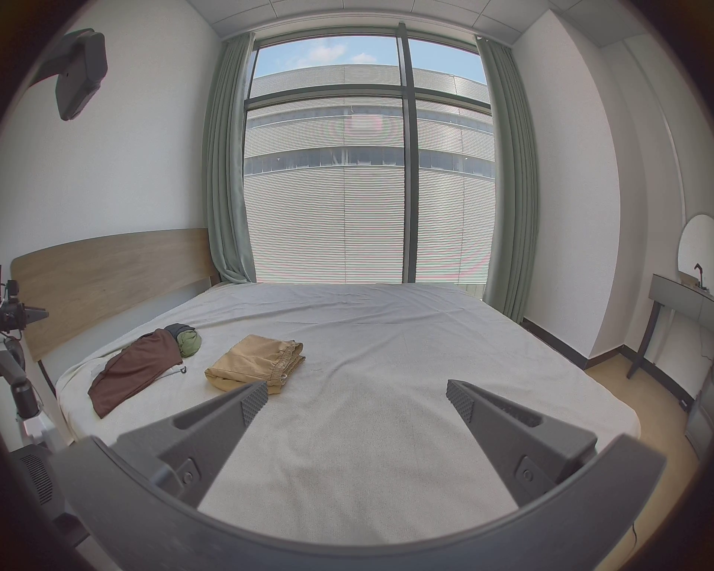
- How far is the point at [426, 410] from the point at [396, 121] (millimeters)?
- roughly 1840 millimeters
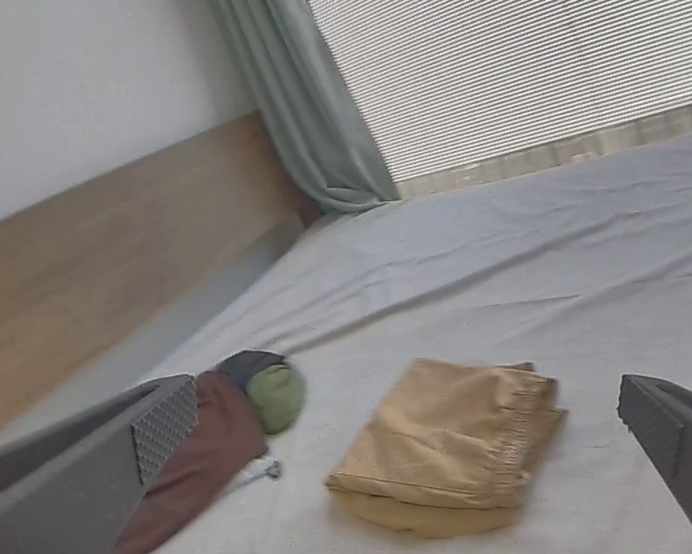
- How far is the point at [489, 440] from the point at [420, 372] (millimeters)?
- roughly 205 millimeters
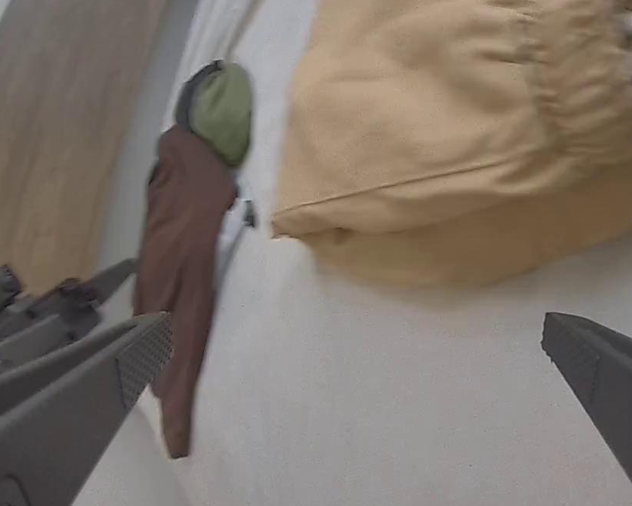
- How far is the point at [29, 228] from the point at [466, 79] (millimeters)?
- roughly 977 millimeters
